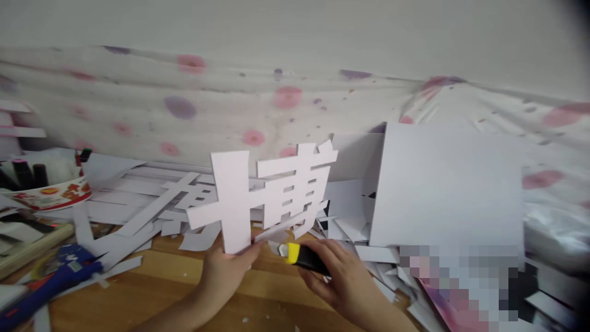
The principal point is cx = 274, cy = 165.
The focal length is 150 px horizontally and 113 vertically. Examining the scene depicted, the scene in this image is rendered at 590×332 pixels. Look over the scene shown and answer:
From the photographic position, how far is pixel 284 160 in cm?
20.9

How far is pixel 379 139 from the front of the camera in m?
0.437

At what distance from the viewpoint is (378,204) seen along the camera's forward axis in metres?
0.382

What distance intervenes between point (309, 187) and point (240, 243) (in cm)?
16.4

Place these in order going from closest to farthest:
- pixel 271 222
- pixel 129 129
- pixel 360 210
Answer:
pixel 271 222 → pixel 360 210 → pixel 129 129

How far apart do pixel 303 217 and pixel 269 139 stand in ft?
1.054

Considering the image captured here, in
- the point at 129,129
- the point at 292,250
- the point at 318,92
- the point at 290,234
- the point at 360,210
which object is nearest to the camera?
the point at 292,250

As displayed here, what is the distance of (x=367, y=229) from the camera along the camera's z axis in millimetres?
399

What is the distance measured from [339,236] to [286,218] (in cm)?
21.9

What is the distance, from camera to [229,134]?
48.5 centimetres

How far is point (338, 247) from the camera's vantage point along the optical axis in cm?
21.8

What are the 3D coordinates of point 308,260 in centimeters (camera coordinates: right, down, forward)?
(4.8, 17.5, 20.4)

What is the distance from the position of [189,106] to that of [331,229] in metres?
0.623

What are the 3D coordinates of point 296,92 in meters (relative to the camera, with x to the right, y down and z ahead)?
(0.060, -0.258, 0.386)

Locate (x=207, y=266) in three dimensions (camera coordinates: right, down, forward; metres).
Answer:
(-0.091, 0.183, 0.200)

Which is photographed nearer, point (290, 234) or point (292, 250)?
point (292, 250)

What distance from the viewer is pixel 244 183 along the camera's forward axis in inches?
7.06

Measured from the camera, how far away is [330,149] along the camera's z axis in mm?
276

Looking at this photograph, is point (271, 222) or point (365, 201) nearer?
point (271, 222)

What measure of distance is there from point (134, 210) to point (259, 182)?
0.435 meters

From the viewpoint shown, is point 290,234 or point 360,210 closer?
point 290,234

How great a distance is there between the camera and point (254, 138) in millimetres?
485

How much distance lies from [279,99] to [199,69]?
227 millimetres
